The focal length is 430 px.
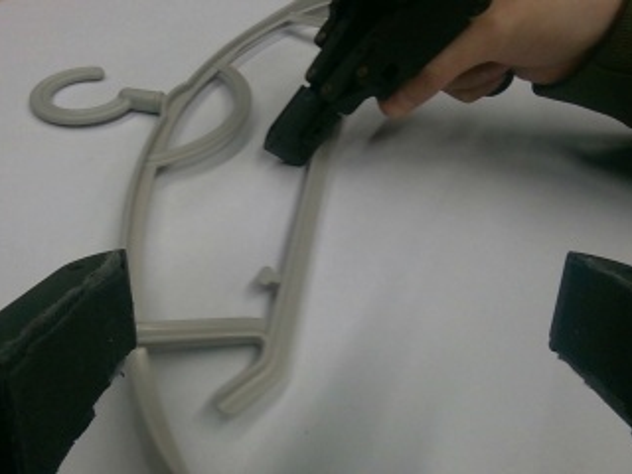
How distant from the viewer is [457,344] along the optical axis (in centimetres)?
19.0

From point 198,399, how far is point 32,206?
0.136m

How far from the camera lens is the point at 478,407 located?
0.172m

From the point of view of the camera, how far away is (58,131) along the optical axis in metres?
0.253

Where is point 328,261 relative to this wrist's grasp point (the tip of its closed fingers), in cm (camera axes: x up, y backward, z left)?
(-0.5, -9.8, 0.0)

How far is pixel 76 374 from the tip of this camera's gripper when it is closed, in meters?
0.066

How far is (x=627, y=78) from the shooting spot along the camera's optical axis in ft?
0.741

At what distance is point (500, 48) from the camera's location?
0.702ft

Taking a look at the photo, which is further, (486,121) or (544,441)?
(486,121)

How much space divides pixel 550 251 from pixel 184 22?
13.17 inches

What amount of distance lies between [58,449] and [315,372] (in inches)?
4.70

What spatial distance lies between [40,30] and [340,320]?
1.084 feet

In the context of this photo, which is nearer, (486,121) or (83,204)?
(83,204)

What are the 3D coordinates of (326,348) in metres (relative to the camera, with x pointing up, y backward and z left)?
(-0.047, -0.181, -0.004)

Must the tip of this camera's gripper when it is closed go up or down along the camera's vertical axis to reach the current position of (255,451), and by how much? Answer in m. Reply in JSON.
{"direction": "down", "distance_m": 0.068}

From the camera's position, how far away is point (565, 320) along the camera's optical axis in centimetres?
8.8

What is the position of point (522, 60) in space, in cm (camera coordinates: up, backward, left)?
(9.2, -22.5, -10.7)

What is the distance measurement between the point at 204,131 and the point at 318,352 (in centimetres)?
16.3

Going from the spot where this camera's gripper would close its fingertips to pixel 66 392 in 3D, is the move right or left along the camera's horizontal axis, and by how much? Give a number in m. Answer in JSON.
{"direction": "left", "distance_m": 0.045}

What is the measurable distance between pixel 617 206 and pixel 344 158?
17.1cm

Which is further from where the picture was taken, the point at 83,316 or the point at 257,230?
the point at 257,230

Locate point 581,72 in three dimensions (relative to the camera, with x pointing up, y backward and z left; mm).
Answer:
(88, -231, -141)

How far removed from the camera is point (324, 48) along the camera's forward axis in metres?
0.229

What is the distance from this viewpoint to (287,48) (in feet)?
1.170

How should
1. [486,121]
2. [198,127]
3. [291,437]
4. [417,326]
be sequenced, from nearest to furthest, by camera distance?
1. [291,437]
2. [417,326]
3. [198,127]
4. [486,121]

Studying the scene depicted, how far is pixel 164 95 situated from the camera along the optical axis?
0.283 m

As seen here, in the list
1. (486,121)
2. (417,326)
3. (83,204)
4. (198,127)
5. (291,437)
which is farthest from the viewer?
(486,121)
